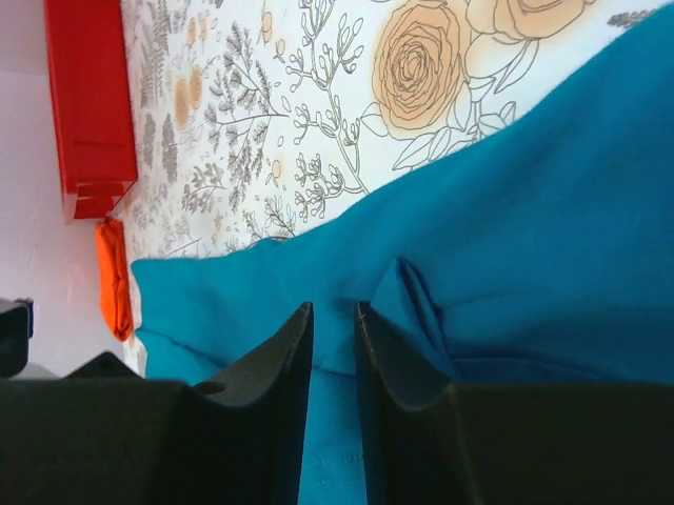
the point at (x=393, y=133) camera range: 13.2 centimeters
camera depth of the point at (x=431, y=239): 11.2 centimeters
line length the point at (x=280, y=372) to the point at (x=417, y=289): 5.1 centimeters
range the point at (x=32, y=208) to the point at (x=332, y=367): 87.6 centimeters
the point at (x=520, y=148) distance from lens: 8.5 centimeters
the point at (x=32, y=208) z distance from camera: 79.3 centimeters
the point at (x=417, y=289) depth: 11.8 centimeters
